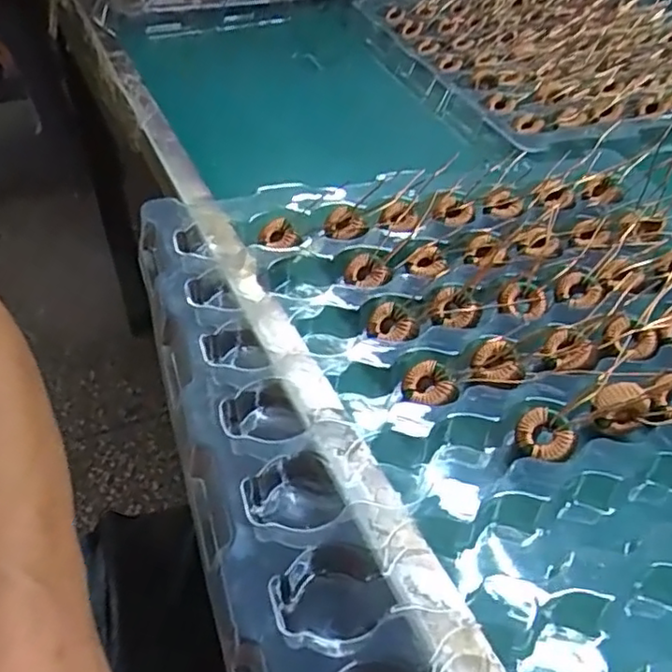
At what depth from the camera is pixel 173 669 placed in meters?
0.37

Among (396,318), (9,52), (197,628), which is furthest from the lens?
(9,52)

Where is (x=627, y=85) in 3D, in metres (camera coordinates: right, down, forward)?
(0.218, -0.187, 0.494)

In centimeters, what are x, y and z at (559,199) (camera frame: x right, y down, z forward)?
(12.5, -7.6, 37.0)

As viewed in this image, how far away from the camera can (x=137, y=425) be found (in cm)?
116.9

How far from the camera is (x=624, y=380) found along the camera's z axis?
0.27 m

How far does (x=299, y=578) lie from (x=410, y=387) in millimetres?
89

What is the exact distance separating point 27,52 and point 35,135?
0.606 ft

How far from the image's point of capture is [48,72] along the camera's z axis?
1330 millimetres

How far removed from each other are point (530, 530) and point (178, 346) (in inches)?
6.24

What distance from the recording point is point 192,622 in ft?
1.22

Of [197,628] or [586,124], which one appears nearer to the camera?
[197,628]

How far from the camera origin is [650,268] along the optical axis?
1.089 ft

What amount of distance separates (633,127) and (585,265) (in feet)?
0.58

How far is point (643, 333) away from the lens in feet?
0.96

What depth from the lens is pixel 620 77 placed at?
1.650 ft

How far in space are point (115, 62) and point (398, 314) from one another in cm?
34.8

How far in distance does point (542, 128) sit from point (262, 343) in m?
0.27

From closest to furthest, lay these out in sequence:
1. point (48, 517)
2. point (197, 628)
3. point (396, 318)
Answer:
point (48, 517) < point (396, 318) < point (197, 628)

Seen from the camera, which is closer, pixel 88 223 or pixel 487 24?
pixel 487 24

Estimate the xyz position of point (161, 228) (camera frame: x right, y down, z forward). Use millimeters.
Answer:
(-85, -52, 324)

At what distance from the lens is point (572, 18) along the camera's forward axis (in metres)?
0.61

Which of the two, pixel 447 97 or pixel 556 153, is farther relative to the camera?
pixel 447 97
